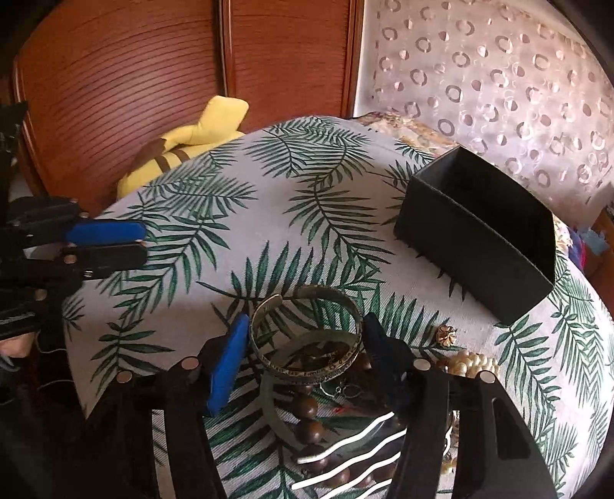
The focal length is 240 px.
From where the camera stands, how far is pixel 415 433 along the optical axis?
0.044 m

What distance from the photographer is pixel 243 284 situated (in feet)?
0.511

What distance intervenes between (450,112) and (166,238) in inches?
82.91

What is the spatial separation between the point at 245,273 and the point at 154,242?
9.8 cm

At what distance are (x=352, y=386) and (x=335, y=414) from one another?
18 mm

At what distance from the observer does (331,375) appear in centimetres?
9.9

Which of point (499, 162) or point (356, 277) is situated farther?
point (499, 162)

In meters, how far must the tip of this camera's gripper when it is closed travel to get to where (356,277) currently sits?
0.051

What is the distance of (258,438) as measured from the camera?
95 mm

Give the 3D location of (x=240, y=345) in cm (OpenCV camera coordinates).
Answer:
(-2.9, 3.8, 9.7)

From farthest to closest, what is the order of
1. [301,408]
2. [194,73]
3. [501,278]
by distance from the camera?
[194,73], [501,278], [301,408]

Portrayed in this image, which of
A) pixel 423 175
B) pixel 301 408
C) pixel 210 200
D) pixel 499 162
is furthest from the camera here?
pixel 499 162

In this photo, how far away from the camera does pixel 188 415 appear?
5.1cm

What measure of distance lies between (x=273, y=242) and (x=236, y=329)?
9.1 cm

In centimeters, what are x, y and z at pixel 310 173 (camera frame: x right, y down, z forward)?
(0.4, -9.1, 24.0)

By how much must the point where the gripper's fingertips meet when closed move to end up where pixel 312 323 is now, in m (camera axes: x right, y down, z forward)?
(0.003, 0.002, 0.009)

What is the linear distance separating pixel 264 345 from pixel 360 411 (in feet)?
0.219

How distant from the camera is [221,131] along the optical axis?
498mm

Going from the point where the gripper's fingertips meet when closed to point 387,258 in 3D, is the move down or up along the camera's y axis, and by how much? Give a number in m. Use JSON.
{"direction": "up", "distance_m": 0.037}

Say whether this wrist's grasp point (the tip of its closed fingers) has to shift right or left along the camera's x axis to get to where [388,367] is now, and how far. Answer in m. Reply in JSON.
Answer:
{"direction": "right", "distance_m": 0.029}

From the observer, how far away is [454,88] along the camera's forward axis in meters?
1.208

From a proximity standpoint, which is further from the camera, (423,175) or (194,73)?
(194,73)

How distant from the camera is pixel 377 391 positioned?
109 mm

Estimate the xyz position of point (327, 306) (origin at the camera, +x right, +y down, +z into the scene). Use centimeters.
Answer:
(1.3, 3.0, 14.6)

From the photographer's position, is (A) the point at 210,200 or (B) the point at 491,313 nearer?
(B) the point at 491,313

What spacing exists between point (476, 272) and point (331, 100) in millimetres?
1219

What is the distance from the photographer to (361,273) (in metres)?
0.161
